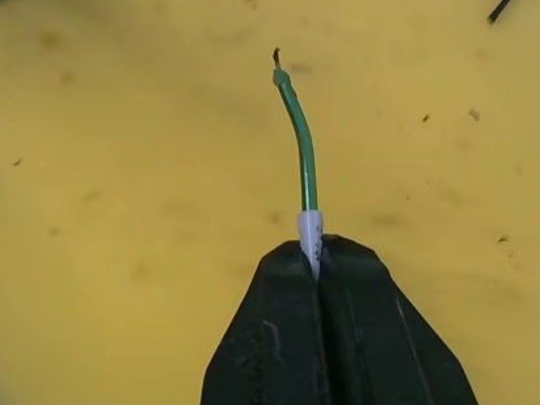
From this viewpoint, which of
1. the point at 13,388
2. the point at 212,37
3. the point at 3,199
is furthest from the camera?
the point at 212,37

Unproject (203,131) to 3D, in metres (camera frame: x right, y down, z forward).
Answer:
(-0.023, -0.025, 0.180)

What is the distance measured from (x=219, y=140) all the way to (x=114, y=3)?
0.252ft

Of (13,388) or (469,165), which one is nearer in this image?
(13,388)

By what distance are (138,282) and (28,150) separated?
2.49 inches

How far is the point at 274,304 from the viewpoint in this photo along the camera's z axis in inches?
2.87

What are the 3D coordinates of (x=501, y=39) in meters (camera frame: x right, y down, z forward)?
(0.091, -0.064, 0.200)

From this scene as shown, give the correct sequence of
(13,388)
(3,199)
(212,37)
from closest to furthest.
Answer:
(13,388), (3,199), (212,37)

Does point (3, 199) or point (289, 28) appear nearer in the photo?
point (3, 199)

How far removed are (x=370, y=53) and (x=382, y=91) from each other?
1.8 cm

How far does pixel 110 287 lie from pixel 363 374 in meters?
0.11

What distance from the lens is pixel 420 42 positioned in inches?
7.81

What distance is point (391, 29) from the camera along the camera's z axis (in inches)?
7.90

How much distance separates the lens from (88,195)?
0.557 feet

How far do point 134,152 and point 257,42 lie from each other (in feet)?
0.21

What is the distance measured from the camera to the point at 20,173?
17.3 cm

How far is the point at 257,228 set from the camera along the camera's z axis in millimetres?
166

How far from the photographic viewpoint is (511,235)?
0.551 ft

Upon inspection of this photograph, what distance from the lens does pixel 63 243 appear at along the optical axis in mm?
163

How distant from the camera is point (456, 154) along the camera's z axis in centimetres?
17.9

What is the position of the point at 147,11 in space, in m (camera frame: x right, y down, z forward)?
(-0.049, -0.076, 0.201)

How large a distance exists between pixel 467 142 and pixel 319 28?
7.2 centimetres

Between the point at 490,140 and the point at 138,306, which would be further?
the point at 490,140
